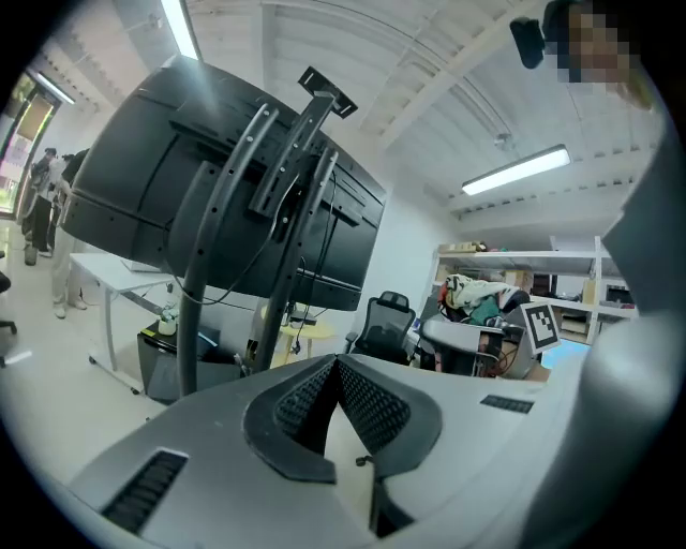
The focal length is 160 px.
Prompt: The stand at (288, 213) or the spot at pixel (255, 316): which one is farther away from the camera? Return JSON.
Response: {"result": "spot at pixel (255, 316)"}

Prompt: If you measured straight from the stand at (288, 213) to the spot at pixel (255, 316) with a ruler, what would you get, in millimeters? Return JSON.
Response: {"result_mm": 1066}

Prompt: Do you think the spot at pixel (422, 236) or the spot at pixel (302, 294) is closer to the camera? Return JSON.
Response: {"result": "spot at pixel (302, 294)"}

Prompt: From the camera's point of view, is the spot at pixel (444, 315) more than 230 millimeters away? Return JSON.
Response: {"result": true}

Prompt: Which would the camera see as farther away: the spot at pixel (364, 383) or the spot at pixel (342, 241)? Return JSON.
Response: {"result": "spot at pixel (342, 241)"}

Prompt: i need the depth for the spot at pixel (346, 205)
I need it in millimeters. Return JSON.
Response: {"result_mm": 564}

